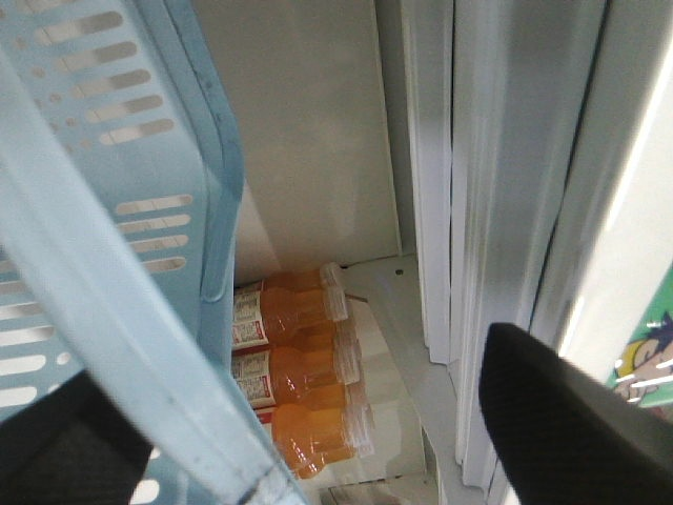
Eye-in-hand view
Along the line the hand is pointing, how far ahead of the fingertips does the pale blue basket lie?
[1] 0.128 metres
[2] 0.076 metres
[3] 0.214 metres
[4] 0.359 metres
[3] 0.214 metres
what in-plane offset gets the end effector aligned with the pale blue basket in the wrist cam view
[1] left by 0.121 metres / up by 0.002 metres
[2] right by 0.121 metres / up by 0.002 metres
[1] left by 0.121 metres / up by 0.002 metres
